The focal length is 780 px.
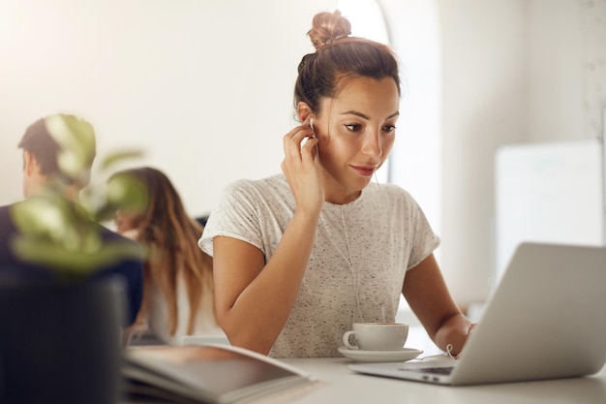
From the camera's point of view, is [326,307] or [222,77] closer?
[326,307]

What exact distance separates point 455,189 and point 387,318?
3612 mm

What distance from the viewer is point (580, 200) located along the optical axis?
490 cm

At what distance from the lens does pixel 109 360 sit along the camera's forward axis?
1.84 feet

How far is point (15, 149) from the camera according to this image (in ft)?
11.7

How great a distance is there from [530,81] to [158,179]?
12.1 feet

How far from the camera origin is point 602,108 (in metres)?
5.17

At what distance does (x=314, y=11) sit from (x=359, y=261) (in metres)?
3.33

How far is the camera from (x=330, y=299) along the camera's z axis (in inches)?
69.4

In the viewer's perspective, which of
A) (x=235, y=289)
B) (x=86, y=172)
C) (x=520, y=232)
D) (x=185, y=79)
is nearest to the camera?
(x=86, y=172)

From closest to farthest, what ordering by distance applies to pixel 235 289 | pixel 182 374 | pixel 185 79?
pixel 182 374 < pixel 235 289 < pixel 185 79

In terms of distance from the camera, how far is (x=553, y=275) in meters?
0.95

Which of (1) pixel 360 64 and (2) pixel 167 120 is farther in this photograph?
(2) pixel 167 120

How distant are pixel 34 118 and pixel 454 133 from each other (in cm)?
289

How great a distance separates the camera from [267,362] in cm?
85

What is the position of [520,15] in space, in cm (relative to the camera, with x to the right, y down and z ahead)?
(164, -140, 586)

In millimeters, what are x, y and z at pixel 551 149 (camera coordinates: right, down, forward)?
(1576, -332, 4938)

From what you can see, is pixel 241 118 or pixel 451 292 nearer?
pixel 241 118

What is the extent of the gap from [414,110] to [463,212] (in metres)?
0.78

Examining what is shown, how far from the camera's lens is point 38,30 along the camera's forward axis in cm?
368

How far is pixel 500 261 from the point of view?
517 cm

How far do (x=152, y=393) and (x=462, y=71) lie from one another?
499 cm

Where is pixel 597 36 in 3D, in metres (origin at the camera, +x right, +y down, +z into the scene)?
(2.01, -1.13, 5.29)
